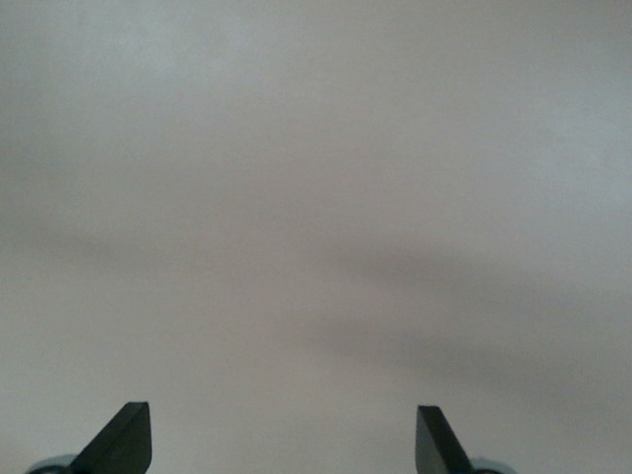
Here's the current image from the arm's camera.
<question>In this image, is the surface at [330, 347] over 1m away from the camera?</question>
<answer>no</answer>
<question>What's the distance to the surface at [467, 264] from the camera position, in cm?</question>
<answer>That's 48.2cm.</answer>
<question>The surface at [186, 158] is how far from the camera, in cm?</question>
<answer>Somewhere near 45.8cm.</answer>
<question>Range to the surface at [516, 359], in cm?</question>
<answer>Maybe 50.6cm.</answer>
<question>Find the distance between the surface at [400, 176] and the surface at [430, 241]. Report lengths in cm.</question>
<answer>About 7.6cm, straight-line.</answer>
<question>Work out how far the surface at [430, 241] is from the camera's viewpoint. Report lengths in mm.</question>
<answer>It's 477mm away.</answer>
